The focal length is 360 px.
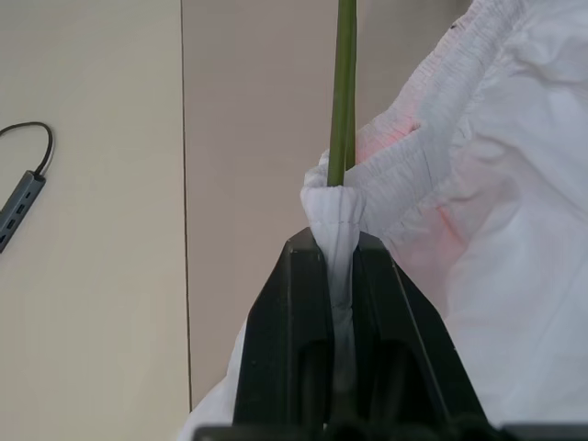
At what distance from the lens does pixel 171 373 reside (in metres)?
0.27

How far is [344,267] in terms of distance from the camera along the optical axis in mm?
78

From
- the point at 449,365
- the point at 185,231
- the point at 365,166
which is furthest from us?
the point at 185,231

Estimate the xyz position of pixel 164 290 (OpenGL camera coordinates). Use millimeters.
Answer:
(-106, -57, -296)

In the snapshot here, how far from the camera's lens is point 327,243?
79mm

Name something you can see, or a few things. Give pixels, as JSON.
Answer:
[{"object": "wire hanger", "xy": [344, 93]}, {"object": "shorts", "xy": [433, 210]}]

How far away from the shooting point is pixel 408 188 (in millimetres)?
119

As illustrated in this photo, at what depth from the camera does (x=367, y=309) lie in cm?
6.7

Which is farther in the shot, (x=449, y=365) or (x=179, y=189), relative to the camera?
(x=179, y=189)

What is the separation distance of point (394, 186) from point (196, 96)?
0.29 m

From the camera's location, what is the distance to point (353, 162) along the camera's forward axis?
0.11 m

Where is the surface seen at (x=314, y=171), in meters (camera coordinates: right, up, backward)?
(0.005, 0.013, -0.096)

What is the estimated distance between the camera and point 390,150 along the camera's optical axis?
10.8cm

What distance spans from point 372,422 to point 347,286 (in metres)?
0.03

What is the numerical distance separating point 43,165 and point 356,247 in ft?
1.54

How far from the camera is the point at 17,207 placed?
0.41 m

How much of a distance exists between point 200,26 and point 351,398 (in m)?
0.41

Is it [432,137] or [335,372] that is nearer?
[335,372]
